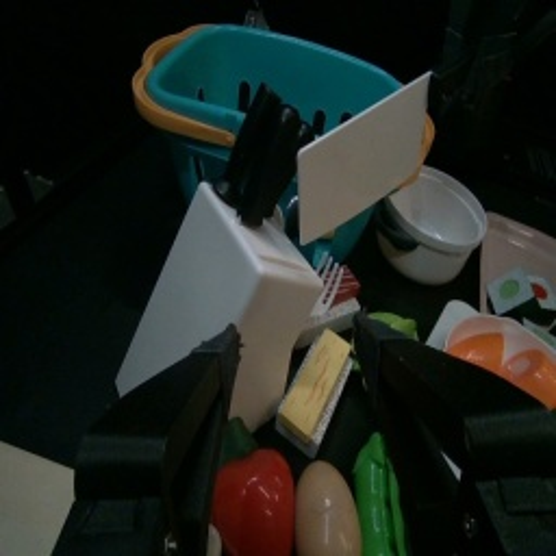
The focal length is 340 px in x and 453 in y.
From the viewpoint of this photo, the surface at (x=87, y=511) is 7 cm away.
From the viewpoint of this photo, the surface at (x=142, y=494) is 7 cm away.
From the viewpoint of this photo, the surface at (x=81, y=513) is 7 cm away.
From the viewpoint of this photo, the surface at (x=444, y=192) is 44 cm away.
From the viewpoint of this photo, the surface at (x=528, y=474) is 7 cm away.
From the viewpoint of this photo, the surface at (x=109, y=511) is 7 cm away.
